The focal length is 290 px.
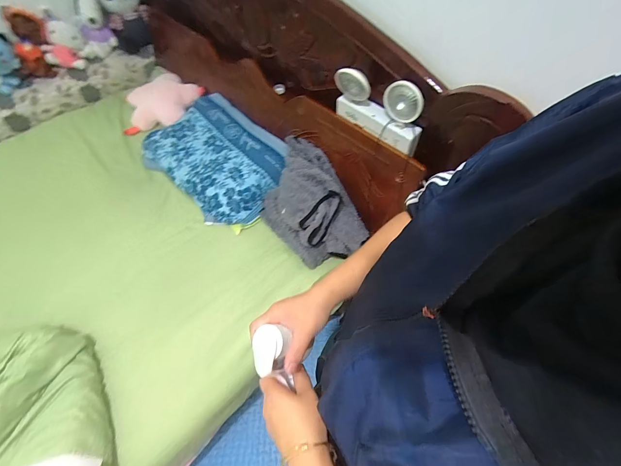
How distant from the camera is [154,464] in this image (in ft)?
2.23

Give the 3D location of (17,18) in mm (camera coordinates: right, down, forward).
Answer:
(-1110, -813, 1101)

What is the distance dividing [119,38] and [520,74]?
63.82 inches

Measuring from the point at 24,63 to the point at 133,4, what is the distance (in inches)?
20.43

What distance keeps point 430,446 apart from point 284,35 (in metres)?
1.10

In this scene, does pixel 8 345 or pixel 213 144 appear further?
pixel 213 144

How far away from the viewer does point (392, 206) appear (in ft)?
2.88

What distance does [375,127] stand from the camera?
80.0cm

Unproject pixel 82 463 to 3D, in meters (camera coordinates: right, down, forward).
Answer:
(-0.479, 0.484, 0.611)

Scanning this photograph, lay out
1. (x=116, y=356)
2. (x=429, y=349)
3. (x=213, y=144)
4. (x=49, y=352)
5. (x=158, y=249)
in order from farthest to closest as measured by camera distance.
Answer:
(x=213, y=144), (x=158, y=249), (x=116, y=356), (x=49, y=352), (x=429, y=349)

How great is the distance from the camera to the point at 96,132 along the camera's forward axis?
47.21 inches

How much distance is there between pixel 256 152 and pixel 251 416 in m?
0.99

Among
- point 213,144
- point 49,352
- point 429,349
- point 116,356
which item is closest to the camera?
point 429,349

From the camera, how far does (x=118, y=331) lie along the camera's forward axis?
0.81 meters

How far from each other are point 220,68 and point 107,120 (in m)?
0.53

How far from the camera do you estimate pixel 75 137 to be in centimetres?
114.3

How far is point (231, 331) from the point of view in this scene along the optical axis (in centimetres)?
83.9

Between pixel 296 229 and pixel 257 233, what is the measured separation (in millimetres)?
161

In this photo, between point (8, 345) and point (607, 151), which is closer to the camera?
point (607, 151)

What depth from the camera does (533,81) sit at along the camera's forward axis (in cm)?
65.9

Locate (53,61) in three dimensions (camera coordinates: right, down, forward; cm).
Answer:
(-110.0, -73.4, 124.4)

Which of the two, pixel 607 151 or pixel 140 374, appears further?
pixel 140 374

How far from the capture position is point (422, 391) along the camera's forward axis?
0.18 metres
